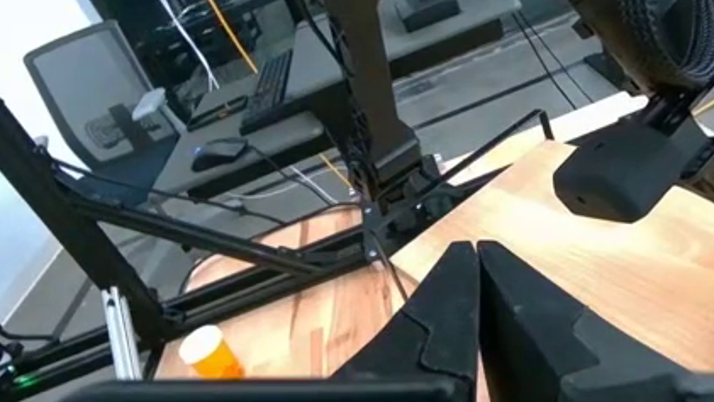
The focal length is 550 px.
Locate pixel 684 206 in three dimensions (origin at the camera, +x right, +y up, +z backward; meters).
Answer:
(0.229, -0.004, -0.359)

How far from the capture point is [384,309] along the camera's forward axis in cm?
63.9

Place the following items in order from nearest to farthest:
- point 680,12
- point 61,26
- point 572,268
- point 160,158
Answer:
point 680,12 < point 572,268 < point 160,158 < point 61,26

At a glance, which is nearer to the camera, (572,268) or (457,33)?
(572,268)

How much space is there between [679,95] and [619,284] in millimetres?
135

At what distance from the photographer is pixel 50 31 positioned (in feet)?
10.499

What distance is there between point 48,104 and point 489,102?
212.5cm

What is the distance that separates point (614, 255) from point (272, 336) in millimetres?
448

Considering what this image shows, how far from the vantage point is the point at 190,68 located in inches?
141.41

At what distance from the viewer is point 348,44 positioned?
51.8cm

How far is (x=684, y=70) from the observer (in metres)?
0.237

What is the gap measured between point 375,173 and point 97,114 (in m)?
2.341

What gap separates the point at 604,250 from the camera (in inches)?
14.19

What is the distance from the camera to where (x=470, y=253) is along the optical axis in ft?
0.313

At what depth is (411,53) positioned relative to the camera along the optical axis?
3.189 feet

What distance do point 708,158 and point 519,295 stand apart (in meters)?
0.222

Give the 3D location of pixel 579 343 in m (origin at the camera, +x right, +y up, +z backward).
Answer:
(0.026, -0.017, -0.063)

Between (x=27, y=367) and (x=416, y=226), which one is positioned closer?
(x=416, y=226)

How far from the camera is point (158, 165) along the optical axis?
97.90 inches

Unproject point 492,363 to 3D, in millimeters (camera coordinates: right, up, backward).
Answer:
(22, -26, -87)

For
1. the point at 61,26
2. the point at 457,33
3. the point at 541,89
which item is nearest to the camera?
the point at 457,33

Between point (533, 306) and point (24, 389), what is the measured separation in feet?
2.931

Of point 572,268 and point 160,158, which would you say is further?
point 160,158
